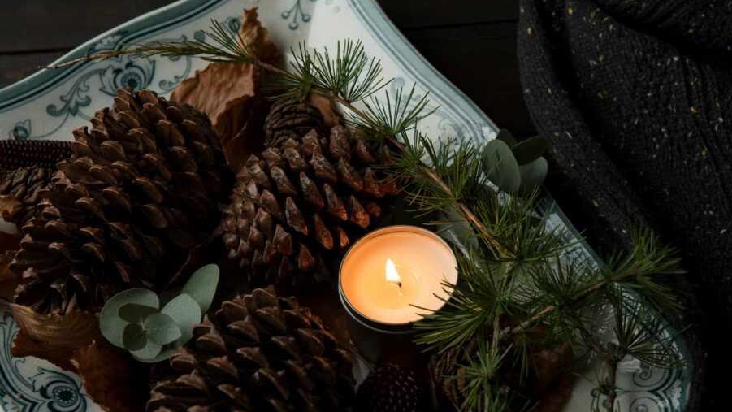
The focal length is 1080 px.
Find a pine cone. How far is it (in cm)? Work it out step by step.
Position in the image: (123, 205)
Edges: (30, 306), (203, 114)
Size in pixels = √((203 - 30)² + (306 - 114)²) = 258 px
Physical size ≈ 8.3 cm
Depth = focal length × physical size / size in pixels = 1080 × 8.3 / 258 = 34.7 cm
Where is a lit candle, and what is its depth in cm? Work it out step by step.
Position in the image: (392, 284)
Edges: (356, 342), (429, 231)
Size in pixels = √((429 - 356)² + (342 - 231)²) = 133 px
Physical size ≈ 4.6 cm
Depth = focal length × physical size / size in pixels = 1080 × 4.6 / 133 = 37.4 cm
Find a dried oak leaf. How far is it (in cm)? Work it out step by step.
Position in the image: (234, 95)
Edges: (232, 168), (250, 8)
Size in pixels = √((250 - 232)² + (168 - 8)²) = 161 px
Physical size ≈ 6.1 cm
Depth = focal length × physical size / size in pixels = 1080 × 6.1 / 161 = 40.9 cm
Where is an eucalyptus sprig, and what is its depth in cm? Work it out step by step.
Position in the image: (158, 316)
Edges: (107, 340), (215, 289)
Size in pixels = √((215 - 107)² + (340 - 289)²) = 119 px
Physical size ≈ 3.8 cm
Depth = focal length × physical size / size in pixels = 1080 × 3.8 / 119 = 34.5 cm
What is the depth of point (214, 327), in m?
0.321
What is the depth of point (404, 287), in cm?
37.8
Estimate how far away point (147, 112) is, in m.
0.356
